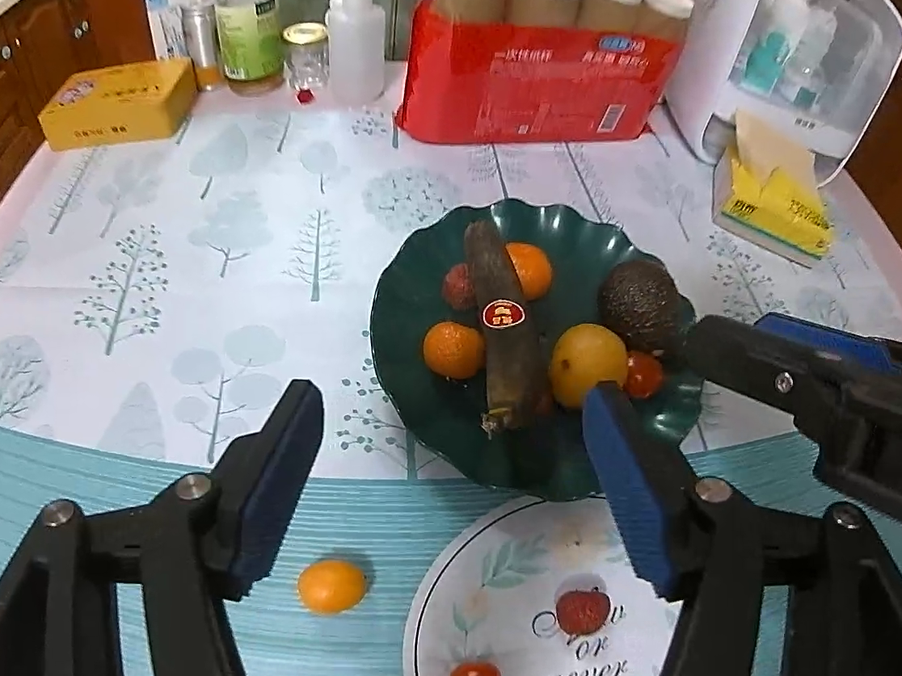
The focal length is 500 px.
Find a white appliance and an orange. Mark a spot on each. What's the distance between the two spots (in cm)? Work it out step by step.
White appliance: at (798, 42), depth ~ 45.3 cm
Orange: at (452, 349), depth ~ 29.9 cm
Difference in the image plane ~ 53.7 cm
Depth difference = 45.3 - 29.9 = 15.4 cm
Total distance = sqrt(difference in the image plane**2 + depth difference**2) = sqrt(53.7**2 + 15.4**2) = 55.9 cm
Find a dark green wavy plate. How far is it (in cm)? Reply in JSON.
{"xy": [541, 462], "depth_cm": 28.5}
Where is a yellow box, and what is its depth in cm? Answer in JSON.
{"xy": [133, 101], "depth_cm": 42.8}
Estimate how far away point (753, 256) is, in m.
0.441
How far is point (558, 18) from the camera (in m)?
0.386
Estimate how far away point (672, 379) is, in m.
0.325
